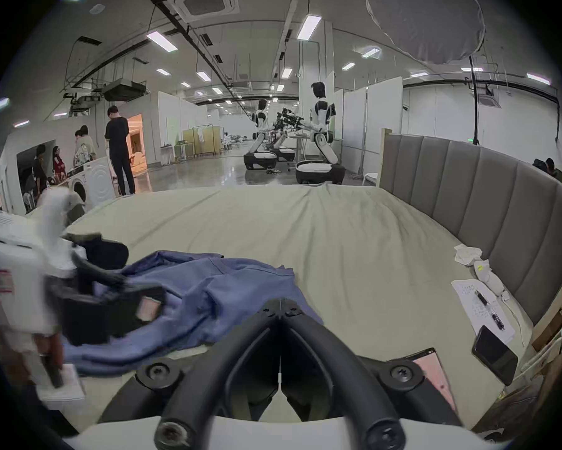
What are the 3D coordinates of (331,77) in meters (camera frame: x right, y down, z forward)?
(0.986, -2.913, 2.630)

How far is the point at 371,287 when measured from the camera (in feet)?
1.044

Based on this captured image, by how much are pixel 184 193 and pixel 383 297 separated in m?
1.007

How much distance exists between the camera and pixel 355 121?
3.002m

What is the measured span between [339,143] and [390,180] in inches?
138.61

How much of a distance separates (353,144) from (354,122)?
0.468 meters

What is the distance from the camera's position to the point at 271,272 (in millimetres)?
316

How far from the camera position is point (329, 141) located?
2.313 meters

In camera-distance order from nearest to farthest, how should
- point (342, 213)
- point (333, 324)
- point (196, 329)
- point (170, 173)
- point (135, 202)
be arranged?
1. point (196, 329)
2. point (333, 324)
3. point (342, 213)
4. point (135, 202)
5. point (170, 173)

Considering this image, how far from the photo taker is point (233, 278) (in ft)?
0.929

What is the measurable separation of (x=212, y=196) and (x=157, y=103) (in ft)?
23.390

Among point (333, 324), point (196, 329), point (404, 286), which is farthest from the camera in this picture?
point (404, 286)

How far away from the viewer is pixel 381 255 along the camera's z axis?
1.335 ft

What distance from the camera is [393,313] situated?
10.07 inches

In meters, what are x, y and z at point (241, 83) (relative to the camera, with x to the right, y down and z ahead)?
(-1.805, -6.451, 6.294)

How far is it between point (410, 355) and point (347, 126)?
4.133 metres

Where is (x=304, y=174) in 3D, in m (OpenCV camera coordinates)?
(0.321, -0.698, 2.391)

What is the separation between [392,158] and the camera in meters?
0.830

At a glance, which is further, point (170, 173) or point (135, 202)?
point (170, 173)

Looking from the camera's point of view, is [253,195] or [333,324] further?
[253,195]

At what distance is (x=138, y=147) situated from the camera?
540.2cm

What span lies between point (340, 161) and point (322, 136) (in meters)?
1.884
